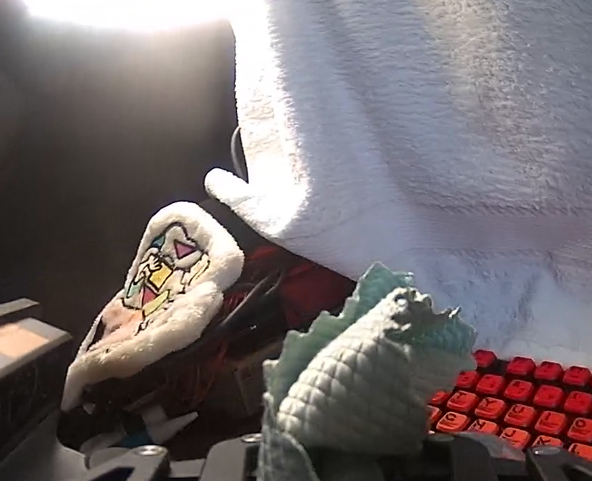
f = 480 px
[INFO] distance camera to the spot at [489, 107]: 262 mm
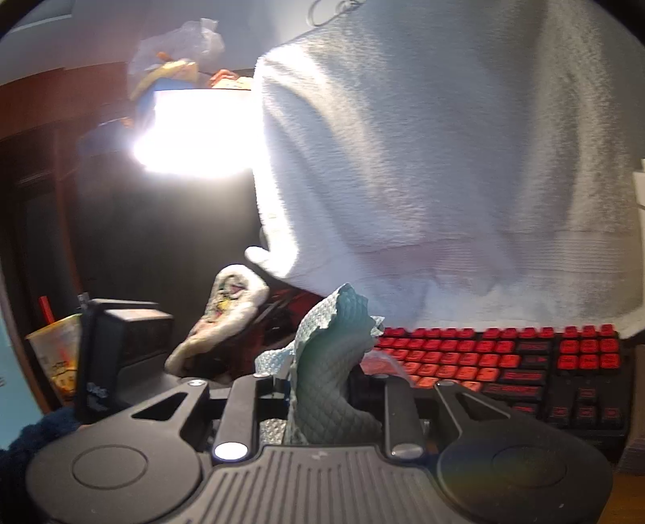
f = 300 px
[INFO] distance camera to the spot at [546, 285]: 248 mm
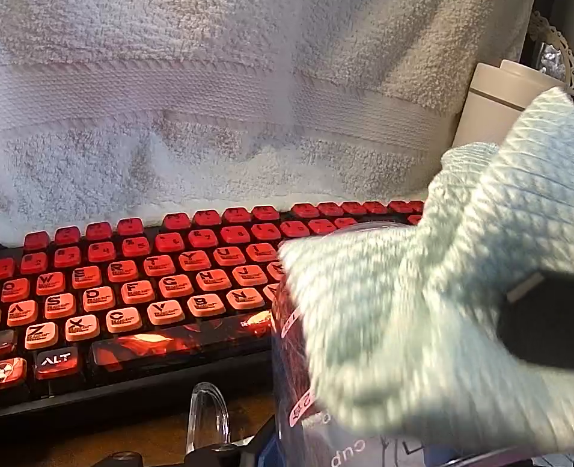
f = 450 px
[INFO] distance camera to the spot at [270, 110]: 313 mm
